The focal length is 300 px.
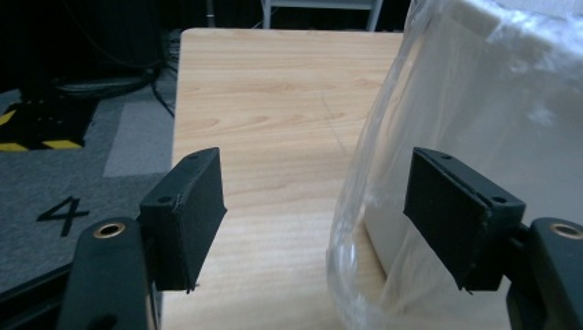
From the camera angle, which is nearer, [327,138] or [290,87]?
[327,138]

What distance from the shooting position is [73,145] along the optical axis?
3.643 ft

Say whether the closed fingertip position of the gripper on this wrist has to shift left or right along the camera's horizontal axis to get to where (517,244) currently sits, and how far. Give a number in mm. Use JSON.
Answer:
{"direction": "right", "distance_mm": 43}

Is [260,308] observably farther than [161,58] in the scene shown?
No

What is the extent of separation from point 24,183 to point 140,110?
50.7 cm

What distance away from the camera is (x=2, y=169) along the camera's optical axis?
1.013 m

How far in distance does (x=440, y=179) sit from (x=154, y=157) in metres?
1.183

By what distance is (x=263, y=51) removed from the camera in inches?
16.63

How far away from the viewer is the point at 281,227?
213mm

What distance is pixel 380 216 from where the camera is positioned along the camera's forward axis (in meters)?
0.199

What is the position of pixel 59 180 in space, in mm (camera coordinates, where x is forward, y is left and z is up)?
(1006, 788, -53)

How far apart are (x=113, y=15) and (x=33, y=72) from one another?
1.192 feet

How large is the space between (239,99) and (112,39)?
4.077 feet

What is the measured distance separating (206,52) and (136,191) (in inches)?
30.40

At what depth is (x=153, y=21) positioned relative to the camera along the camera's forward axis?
130.0 cm

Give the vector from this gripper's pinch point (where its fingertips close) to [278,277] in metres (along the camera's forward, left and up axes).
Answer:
(0.074, 0.018, -0.063)

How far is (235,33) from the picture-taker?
1.501ft

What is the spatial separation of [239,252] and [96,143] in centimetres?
119.9

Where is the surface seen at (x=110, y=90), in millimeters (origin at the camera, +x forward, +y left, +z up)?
(1350, 824, 343)

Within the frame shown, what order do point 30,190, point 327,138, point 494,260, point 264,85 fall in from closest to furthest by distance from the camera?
point 494,260, point 327,138, point 264,85, point 30,190

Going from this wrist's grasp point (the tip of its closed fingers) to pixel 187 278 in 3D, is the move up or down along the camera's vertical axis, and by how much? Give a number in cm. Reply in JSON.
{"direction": "down", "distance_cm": 2.1}

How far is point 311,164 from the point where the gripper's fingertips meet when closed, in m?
0.151

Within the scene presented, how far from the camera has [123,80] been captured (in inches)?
55.58

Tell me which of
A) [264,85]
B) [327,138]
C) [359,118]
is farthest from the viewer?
[264,85]

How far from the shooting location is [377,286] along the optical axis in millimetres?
191

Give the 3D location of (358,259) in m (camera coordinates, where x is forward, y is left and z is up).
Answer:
(0.203, -0.045, -0.064)
